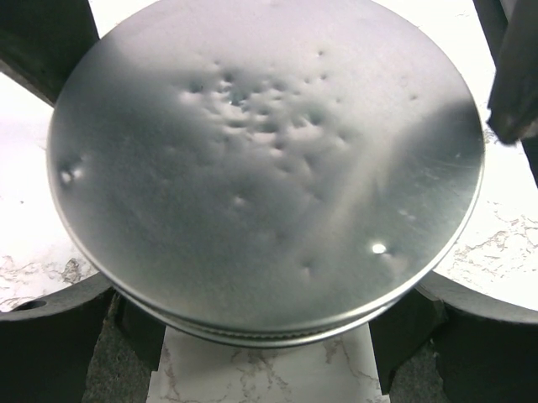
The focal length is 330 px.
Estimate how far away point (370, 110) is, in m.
0.064
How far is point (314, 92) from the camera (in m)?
0.066
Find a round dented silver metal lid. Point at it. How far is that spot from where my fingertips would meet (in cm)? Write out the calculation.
Where the fingertips would meet: pixel (270, 244), depth ≈ 14.9 cm
Round dented silver metal lid: pixel (266, 161), depth ≈ 6.0 cm
Forward = object depth − fingertip depth = 6.0 − 14.9 = -8.9 cm
Right of the fingertips ≈ 0.0 cm
Down from the fingertips ≈ -2.6 cm
Total distance = √(forward² + right² + down²) = √((-8.9)² + 0.0² + (-2.6)²) = 9.3 cm
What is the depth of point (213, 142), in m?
0.062
